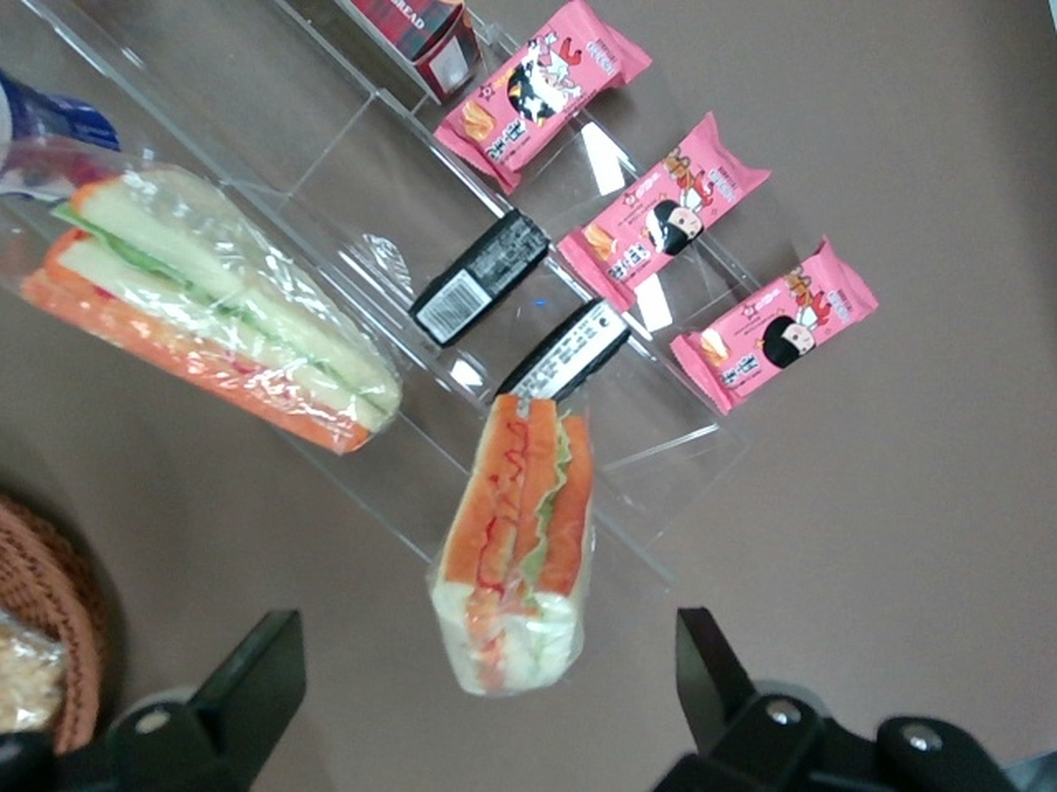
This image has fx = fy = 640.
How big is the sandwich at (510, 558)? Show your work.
Real span ≈ 13.1 cm
Edges: (499, 695), (525, 398)
Span in the image = √((525 − 499)² + (695 − 398)²) = 298 px
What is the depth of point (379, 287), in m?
0.44
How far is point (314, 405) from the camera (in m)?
0.27
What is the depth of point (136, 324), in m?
0.21
